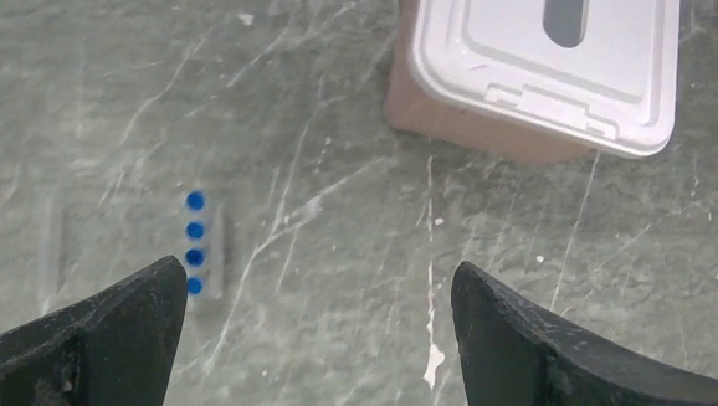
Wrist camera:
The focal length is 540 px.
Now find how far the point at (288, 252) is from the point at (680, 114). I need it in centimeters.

Estimated: 47.5 cm.

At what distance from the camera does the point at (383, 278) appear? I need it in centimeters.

The depth is 48.6 cm.

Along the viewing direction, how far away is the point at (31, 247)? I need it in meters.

It's 0.409 m away.

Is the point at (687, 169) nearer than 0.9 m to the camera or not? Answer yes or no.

Yes

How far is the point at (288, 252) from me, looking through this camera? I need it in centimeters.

46.6 cm, roughly.

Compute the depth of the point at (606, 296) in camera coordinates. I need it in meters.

Roughly 0.550 m from the viewpoint.

